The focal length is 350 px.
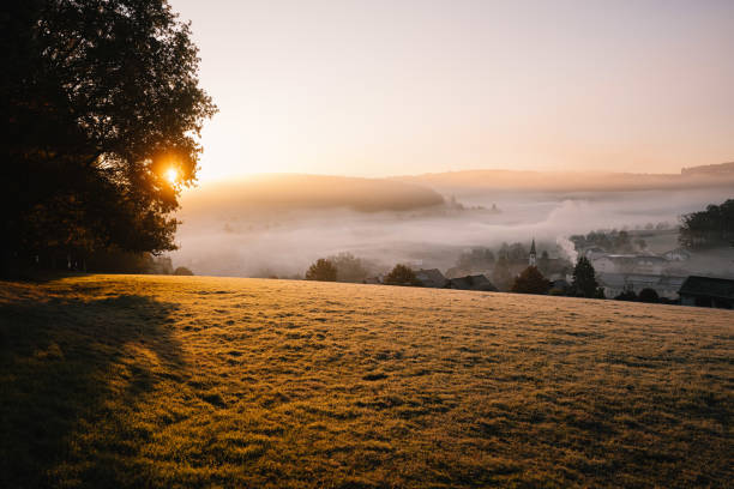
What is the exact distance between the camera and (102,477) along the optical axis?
18.1ft

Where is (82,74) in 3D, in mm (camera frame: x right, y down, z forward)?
(-12983, -7735, 15734)

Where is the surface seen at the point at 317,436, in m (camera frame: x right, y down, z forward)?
(-1.06, 4.12, 7.38)

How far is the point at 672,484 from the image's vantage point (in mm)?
6504

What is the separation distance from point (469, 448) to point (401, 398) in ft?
7.93

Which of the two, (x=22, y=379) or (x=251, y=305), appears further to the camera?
(x=251, y=305)

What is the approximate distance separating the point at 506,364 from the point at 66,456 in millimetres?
11617

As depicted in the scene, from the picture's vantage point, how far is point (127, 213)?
19500 millimetres

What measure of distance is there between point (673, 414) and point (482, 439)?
5706 millimetres

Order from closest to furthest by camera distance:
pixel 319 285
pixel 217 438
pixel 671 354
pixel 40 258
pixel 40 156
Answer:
pixel 217 438, pixel 671 354, pixel 40 156, pixel 319 285, pixel 40 258

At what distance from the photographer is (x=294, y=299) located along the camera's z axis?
2208 centimetres

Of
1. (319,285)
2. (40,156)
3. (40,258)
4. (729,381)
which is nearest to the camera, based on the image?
(729,381)

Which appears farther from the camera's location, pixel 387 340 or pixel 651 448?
pixel 387 340

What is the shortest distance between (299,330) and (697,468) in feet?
40.8

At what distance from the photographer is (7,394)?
22.4ft

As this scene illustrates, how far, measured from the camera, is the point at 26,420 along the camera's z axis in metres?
6.37

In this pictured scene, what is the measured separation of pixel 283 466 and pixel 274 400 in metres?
2.74

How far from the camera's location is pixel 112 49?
1543cm

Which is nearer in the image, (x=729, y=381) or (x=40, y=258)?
(x=729, y=381)

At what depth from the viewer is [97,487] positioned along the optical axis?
532 cm

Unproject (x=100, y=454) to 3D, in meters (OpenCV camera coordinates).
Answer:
(-4.60, 3.63, 5.95)

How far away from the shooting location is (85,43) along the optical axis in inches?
627

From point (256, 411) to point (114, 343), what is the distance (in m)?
6.28
